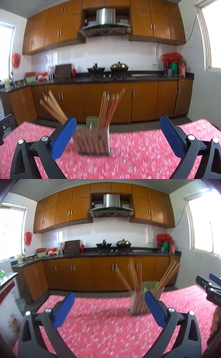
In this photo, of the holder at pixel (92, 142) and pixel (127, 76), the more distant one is pixel (127, 76).
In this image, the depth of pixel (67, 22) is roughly 5ft.
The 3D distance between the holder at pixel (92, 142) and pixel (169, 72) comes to 6ft.
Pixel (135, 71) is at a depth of 6ft.
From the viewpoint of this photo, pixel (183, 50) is 5ft away.
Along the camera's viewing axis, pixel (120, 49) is 6ft out.
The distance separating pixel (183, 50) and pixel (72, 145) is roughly 8ft.
